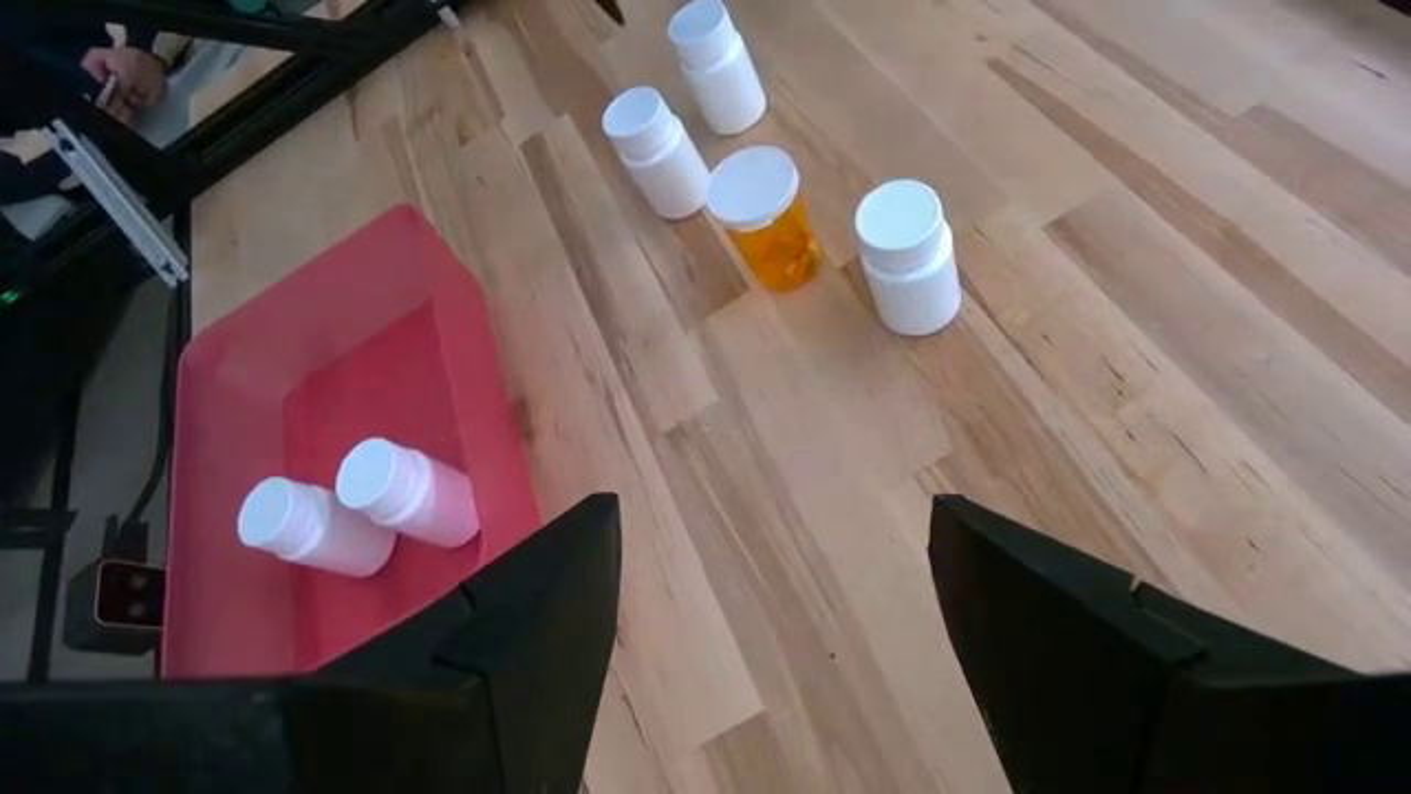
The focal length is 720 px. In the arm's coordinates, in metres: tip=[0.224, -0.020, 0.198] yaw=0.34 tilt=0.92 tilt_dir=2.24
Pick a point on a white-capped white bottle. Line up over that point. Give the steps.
White-capped white bottle: pixel (717, 65)
Where the gripper would land: (959, 676)
Error right in the image ≈ -0.075 m
Error up in the image ≈ 0.321 m
Image right, in the arm's axes = (cos(yaw), sin(yaw)) = (cos(0.34), sin(0.34)) = (0.943, 0.333)
Image up, in the arm's axes = (-sin(yaw), cos(yaw)) = (-0.333, 0.943)
Move = error right * image right + error up * image up = -0.075 * (0.943, 0.333) + 0.321 * (-0.333, 0.943) = (-0.178, 0.278) m
Goal = tip + move = (0.224, -0.020) + (-0.178, 0.278) = (0.046, 0.258) m
Distance to move = sqrt((-0.178)^2 + 0.278^2) = 0.330 m
Lined up already (within 0.02 m)? 0.330 >= 0.02, so no
